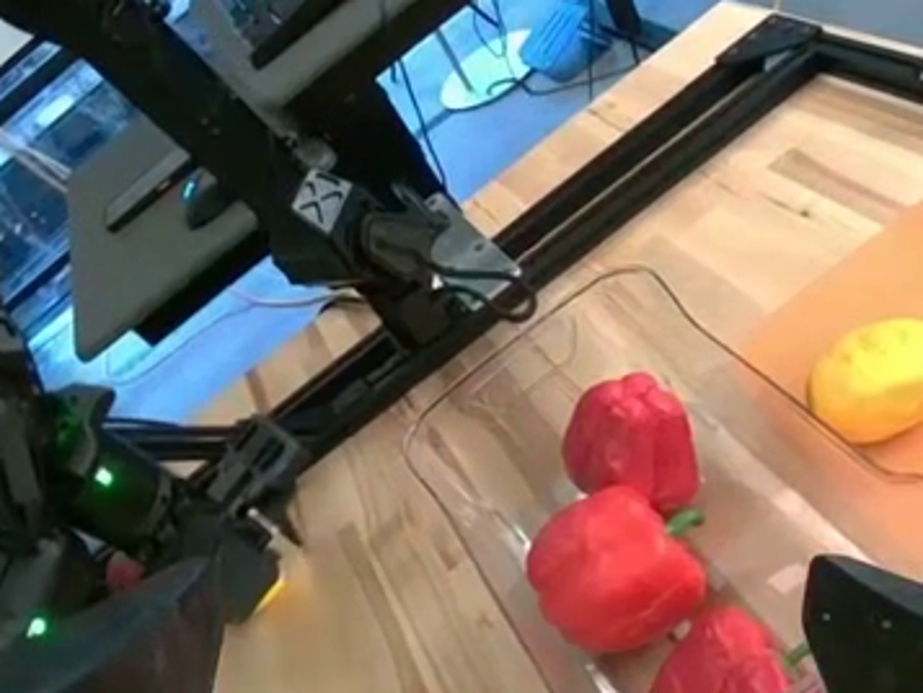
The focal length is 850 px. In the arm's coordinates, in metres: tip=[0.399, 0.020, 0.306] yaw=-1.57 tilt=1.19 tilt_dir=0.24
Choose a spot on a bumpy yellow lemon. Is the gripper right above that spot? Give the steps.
Bumpy yellow lemon: pixel (882, 381)
Where the gripper would land: below the picture
Error right in the picture ≈ 0.078 m
Error up in the picture ≈ 0.246 m
Picture right, in the arm's axes = (cos(yaw), sin(yaw)) = (cos(-1.57), sin(-1.57)) = (0.001, -1.000)
Picture up, in the arm's axes = (-sin(yaw), cos(yaw)) = (1.000, 0.001)
Move = error right × picture right + error up × picture up = 0.078 × (0.001, -1.000) + 0.246 × (1.000, 0.001) = (0.246, -0.078) m
Target = tip + move = (0.399, 0.020) + (0.246, -0.078) = (0.645, -0.058) m
Distance to move = √(0.246² + (-0.078)²) = 0.258 m
Lined up (within 0.02 m)? 0.258 ≥ 0.02, so no
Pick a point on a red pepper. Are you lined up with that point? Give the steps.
Red pepper: pixel (619, 577)
Where the gripper would land: below the picture
Error right in the picture ≈ -0.064 m
Error up in the picture ≈ 0.169 m
Picture right, in the arm's axes = (cos(yaw), sin(yaw)) = (cos(-1.57), sin(-1.57)) = (0.001, -1.000)
Picture up, in the arm's axes = (-sin(yaw), cos(yaw)) = (1.000, 0.001)
Move = error right × picture right + error up × picture up = -0.064 × (0.001, -1.000) + 0.169 × (1.000, 0.001) = (0.169, 0.064) m
Target = tip + move = (0.399, 0.020) + (0.169, 0.064) = (0.568, 0.084) m
Distance to move = √(0.169² + 0.064²) = 0.181 m
Lined up (within 0.02 m)? 0.181 ≥ 0.02, so no
